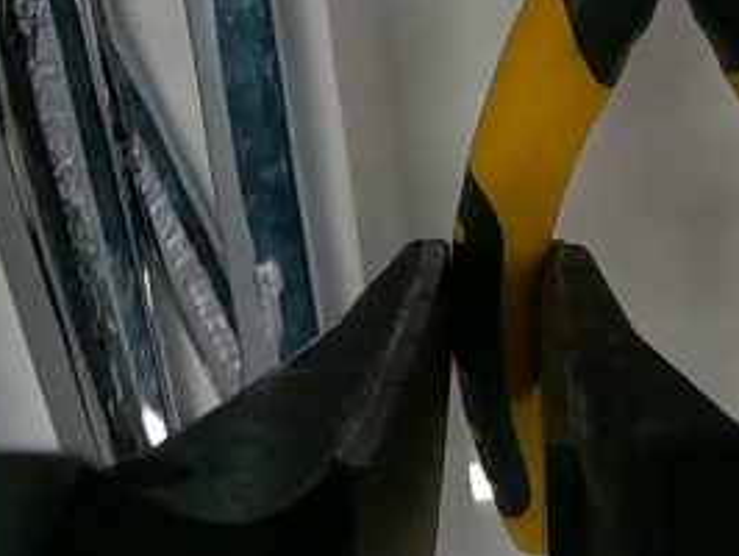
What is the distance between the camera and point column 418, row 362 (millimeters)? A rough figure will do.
108 millimetres.
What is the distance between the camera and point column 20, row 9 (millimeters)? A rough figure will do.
174 millimetres.
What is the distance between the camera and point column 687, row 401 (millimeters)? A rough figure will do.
90 millimetres.
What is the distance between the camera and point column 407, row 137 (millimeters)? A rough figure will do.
173 millimetres.
